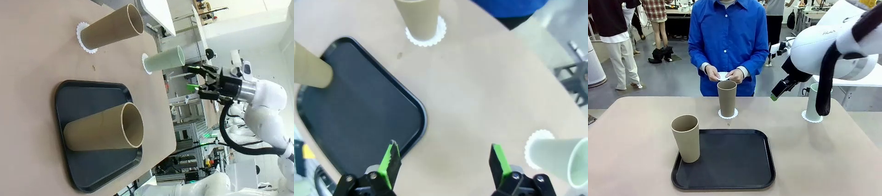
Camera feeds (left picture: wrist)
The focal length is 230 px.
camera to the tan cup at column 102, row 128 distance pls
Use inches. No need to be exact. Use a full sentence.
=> Measured from the camera, the tan cup at column 102, row 128 is 16 in away.
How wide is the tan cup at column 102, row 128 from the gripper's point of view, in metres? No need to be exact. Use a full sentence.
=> The span of the tan cup at column 102, row 128 from edge to edge is 0.07 m.
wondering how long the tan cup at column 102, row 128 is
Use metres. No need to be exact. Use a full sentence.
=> Measured along its longest side, the tan cup at column 102, row 128 is about 0.17 m.
